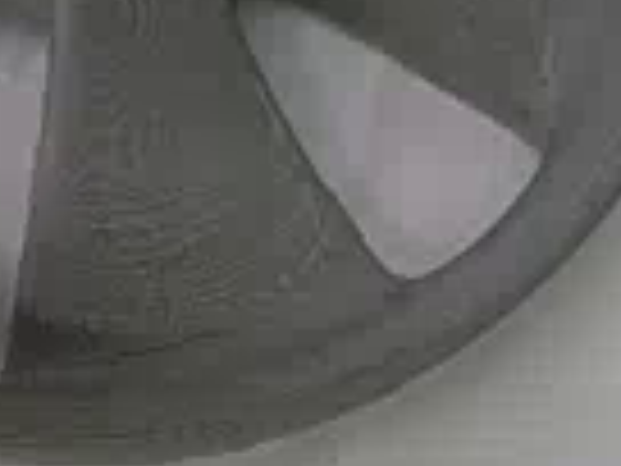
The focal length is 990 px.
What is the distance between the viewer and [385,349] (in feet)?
0.697

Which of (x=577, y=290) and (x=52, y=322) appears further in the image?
(x=577, y=290)

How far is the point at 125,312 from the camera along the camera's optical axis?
226mm

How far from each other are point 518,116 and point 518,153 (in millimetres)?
11

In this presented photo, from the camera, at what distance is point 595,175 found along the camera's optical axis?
230 mm

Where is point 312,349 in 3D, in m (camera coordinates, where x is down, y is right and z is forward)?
(0.025, 0.000, 0.218)

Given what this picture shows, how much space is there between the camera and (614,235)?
10.96 inches

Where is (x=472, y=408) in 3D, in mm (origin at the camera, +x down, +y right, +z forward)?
(45, 39, 264)

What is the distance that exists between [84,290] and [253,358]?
0.042m

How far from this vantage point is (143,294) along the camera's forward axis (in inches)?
8.93

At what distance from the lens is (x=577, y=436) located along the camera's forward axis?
0.269 metres

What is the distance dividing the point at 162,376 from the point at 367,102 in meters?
0.094

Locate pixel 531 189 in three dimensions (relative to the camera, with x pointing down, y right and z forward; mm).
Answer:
(-9, 46, 236)

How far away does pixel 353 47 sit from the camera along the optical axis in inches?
10.51

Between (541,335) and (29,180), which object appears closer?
(29,180)

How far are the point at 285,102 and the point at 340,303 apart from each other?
0.057 metres

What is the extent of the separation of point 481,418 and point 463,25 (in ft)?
0.320

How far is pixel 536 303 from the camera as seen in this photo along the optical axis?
27.1 centimetres

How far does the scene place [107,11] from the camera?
222mm

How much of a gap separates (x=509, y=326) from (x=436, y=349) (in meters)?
0.056
